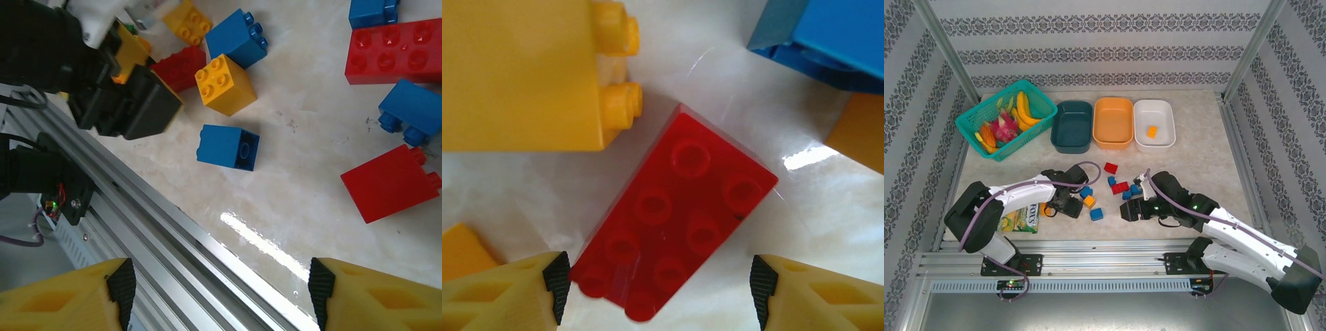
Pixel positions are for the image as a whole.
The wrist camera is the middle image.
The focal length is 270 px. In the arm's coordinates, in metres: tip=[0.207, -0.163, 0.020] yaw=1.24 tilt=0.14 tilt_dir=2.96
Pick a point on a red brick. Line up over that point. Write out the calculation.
Red brick: at (677, 221)
Spot straight below the gripper: (660, 266)
Offset right in the picture ≈ 0.005 m
Offset up in the picture ≈ 0.024 m
Picture right, in the arm's axes = (cos(yaw), sin(yaw)) = (cos(1.24), sin(1.24)) = (0.325, 0.946)
Picture up, in the arm's axes = (-sin(yaw), cos(yaw)) = (-0.946, 0.325)
Move = offset right × picture right + offset up × picture up = 0.005 × (0.325, 0.946) + 0.024 × (-0.946, 0.325) = (-0.021, 0.013) m
Target = tip + move = (0.207, -0.163) + (-0.021, 0.013) = (0.186, -0.150) m
Distance to move = √((-0.021)² + 0.013²) = 0.025 m
Lined up to begin with (within 0.02 m)? 0.025 ≥ 0.02, so no
